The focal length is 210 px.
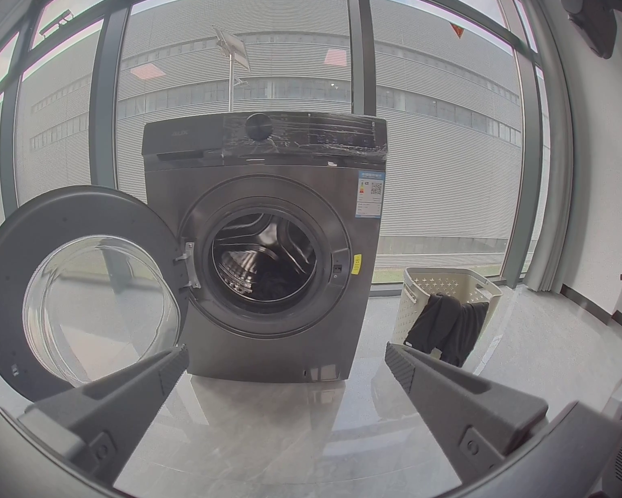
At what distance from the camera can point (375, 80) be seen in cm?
83.5

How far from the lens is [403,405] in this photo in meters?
0.62

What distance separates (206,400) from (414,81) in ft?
5.88

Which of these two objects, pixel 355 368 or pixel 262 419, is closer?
pixel 262 419

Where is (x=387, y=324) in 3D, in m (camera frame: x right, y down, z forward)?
(0.403, 0.393, 1.051)

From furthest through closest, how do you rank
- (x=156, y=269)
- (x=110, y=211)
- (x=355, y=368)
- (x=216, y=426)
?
(x=355, y=368) > (x=216, y=426) > (x=156, y=269) > (x=110, y=211)

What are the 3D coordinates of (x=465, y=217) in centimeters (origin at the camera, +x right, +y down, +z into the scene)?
(107.4, -20.7, 129.1)

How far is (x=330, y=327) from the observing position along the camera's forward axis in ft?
1.98

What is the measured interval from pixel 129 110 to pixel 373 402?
74.20 inches

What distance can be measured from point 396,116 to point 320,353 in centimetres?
121.1

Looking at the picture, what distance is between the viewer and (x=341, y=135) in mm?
431

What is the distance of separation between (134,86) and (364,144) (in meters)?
1.40

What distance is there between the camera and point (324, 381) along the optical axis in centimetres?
70.3

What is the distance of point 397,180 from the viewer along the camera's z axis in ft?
3.74

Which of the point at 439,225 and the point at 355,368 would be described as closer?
the point at 355,368

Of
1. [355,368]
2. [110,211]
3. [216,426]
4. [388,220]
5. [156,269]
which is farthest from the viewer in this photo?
[388,220]

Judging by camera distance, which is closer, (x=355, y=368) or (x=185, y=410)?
(x=185, y=410)

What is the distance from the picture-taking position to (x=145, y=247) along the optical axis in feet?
1.15

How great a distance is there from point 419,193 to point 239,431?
1415 millimetres

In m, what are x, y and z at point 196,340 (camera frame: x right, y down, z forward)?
(-0.357, 0.297, 0.577)

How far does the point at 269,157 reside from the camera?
0.43 meters

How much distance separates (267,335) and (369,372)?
46.1cm

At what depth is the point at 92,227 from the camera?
0.772 ft
